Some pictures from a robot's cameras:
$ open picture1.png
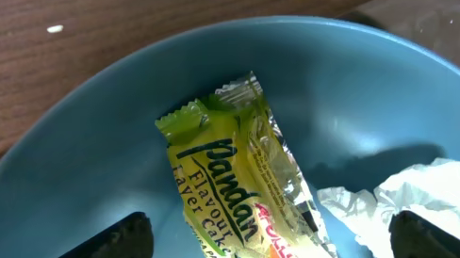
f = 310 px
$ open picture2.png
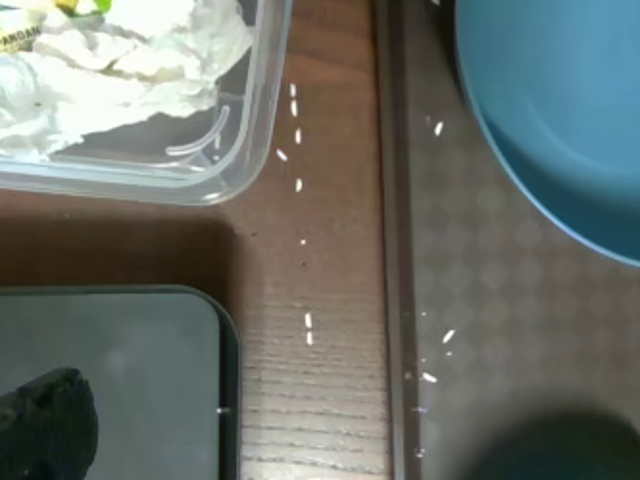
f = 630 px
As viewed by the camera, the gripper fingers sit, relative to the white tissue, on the right.
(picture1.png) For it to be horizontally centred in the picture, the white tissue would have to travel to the left.
